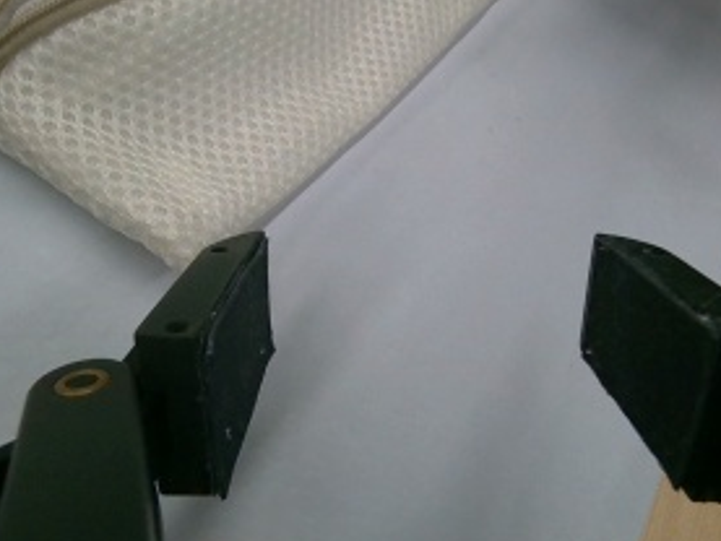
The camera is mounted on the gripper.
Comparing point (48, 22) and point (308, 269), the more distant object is point (308, 269).
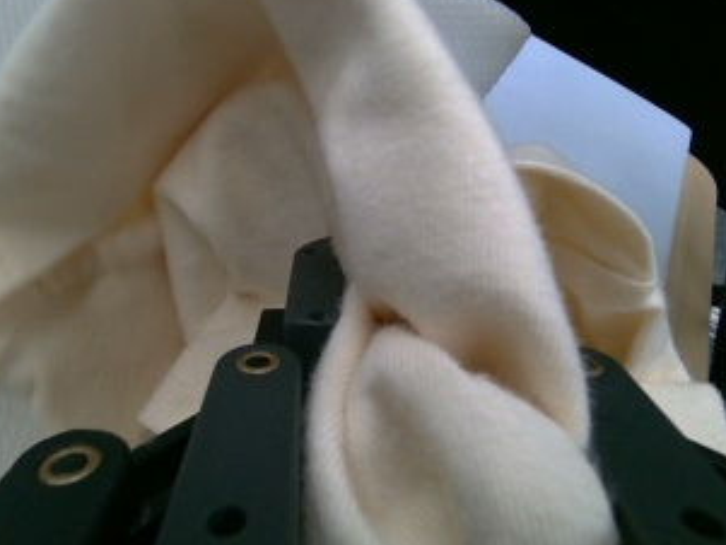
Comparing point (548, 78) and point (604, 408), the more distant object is point (548, 78).
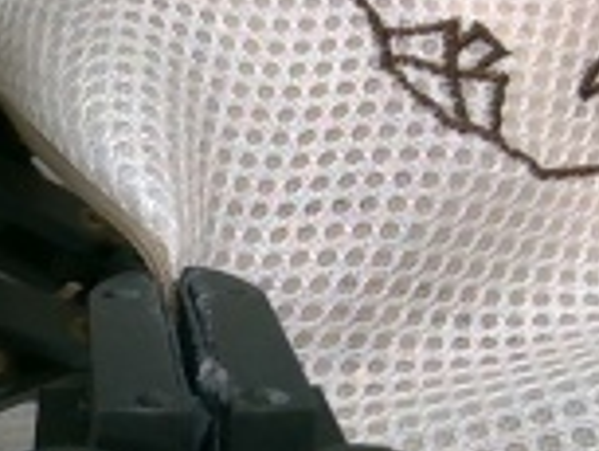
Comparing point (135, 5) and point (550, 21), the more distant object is point (550, 21).
